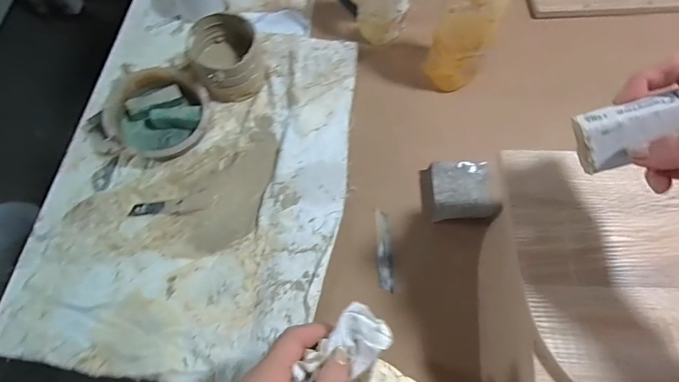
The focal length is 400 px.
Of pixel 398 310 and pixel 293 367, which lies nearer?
pixel 293 367

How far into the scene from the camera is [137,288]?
0.461 metres

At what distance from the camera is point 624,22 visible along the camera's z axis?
0.583 meters

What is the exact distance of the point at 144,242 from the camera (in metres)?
0.485

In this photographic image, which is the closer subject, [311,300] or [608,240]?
[608,240]

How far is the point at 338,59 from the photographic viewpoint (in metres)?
0.572

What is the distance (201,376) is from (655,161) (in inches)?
17.46

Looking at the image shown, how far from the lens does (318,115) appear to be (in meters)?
0.536

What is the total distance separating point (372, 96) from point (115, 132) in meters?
0.334

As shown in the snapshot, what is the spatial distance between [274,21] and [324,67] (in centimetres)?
12.4

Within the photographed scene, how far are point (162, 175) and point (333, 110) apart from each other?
9.18 inches

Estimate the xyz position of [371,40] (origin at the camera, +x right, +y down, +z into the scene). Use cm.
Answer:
(4.8, -22.2, 59.5)

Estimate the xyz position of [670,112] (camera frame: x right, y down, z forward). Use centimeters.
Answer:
(20.1, -4.8, 24.6)

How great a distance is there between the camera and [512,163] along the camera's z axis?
36.5 cm

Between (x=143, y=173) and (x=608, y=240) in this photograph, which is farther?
(x=143, y=173)

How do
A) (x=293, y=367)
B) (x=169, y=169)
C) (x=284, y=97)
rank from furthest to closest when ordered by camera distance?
(x=284, y=97) > (x=169, y=169) > (x=293, y=367)

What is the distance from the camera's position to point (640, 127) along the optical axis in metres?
0.252

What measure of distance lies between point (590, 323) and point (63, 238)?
0.554 meters

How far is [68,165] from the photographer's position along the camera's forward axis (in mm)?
524

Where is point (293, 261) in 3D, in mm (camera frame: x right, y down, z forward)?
(-53, 81, 465)

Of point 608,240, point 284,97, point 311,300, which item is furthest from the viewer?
point 284,97

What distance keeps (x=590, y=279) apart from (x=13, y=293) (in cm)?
59.7

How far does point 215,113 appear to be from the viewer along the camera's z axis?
550mm
